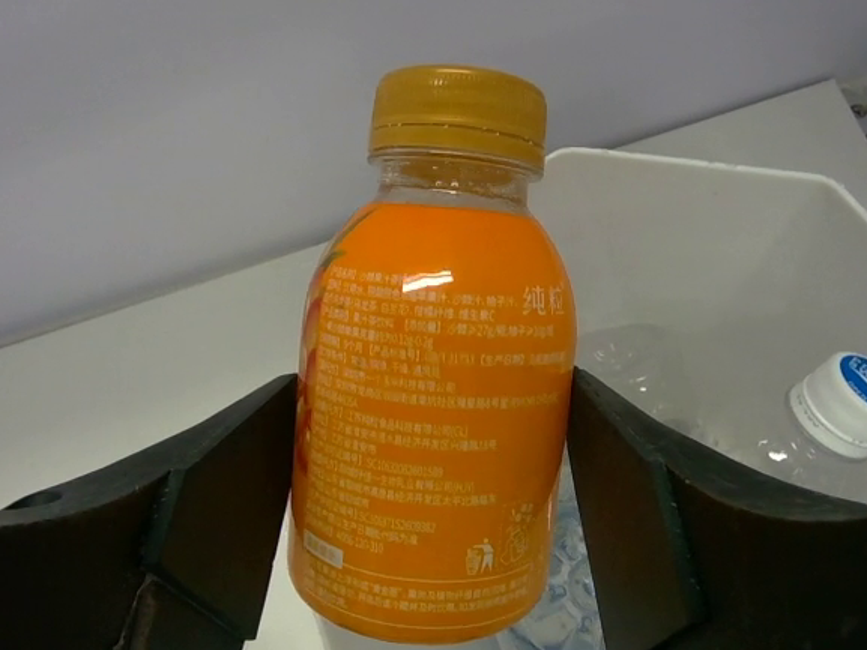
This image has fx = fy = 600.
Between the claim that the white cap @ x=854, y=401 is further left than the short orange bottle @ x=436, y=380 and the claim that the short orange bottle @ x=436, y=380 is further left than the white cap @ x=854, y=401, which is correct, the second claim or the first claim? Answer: the second claim
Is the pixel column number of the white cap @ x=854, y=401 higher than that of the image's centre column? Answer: yes
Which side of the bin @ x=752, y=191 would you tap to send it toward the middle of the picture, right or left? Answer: right
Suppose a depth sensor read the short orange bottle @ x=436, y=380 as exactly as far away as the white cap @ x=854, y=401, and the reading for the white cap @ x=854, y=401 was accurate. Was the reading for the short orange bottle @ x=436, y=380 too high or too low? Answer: too high
